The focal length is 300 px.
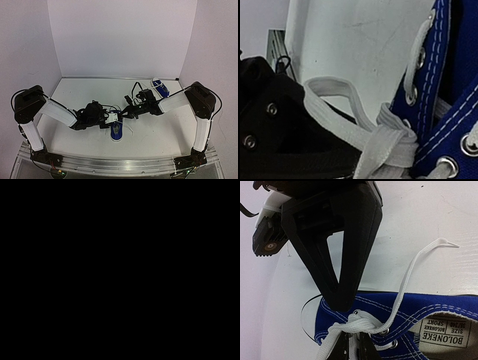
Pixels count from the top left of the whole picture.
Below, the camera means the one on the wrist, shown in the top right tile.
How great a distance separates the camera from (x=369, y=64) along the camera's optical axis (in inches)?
10.74

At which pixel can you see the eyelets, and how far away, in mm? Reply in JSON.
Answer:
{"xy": [466, 147], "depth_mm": 99}

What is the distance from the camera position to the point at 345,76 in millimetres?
332

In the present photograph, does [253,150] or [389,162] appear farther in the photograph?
[253,150]

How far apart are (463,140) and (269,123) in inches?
3.78

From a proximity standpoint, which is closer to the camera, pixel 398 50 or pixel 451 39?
pixel 451 39

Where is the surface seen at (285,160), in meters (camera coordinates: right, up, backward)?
(-0.032, -0.031, -0.124)

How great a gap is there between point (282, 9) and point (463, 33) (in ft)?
1.892

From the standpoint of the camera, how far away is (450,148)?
103 millimetres

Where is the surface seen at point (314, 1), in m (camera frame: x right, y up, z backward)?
(-0.069, 0.133, -0.440)

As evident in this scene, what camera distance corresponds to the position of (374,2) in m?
0.259

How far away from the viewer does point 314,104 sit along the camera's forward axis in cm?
13.3

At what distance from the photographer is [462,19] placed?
103mm

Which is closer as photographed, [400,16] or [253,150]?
[253,150]

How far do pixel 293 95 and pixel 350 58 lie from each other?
16.4 cm

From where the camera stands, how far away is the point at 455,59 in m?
0.109

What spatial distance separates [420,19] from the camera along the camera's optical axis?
19.8 centimetres

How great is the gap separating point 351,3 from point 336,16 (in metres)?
0.048
